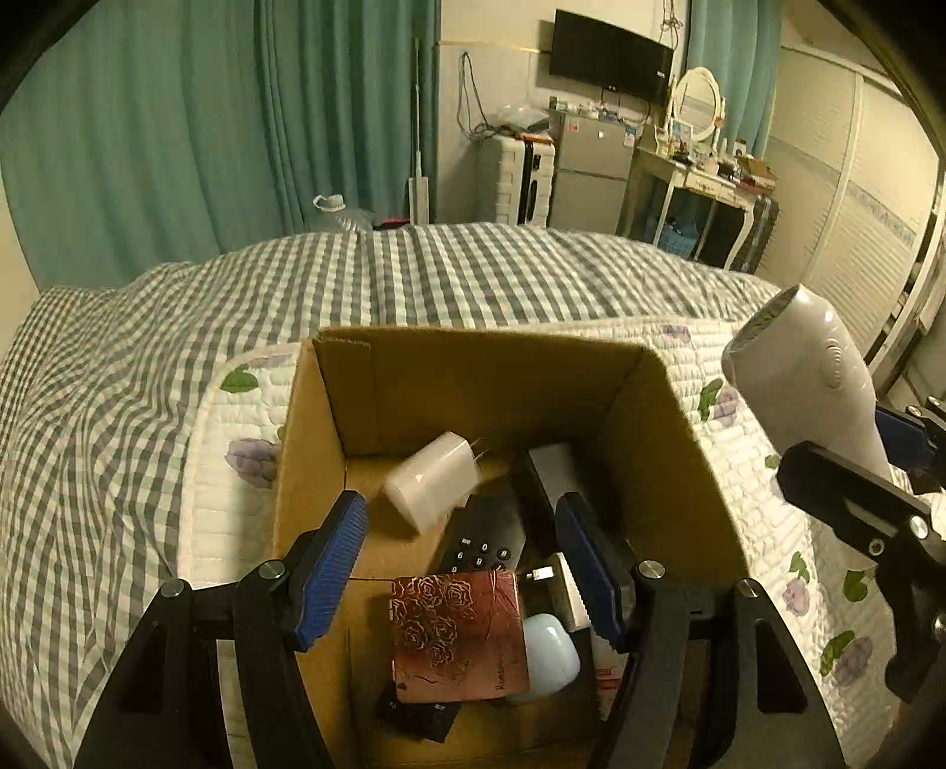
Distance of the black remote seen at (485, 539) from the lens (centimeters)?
20
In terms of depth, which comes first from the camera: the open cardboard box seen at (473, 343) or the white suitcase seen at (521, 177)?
open cardboard box
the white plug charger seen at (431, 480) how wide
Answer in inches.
2
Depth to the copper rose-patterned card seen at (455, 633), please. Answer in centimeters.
16
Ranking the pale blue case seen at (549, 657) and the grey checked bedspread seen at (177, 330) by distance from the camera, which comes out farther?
grey checked bedspread
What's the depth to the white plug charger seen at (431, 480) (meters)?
0.20
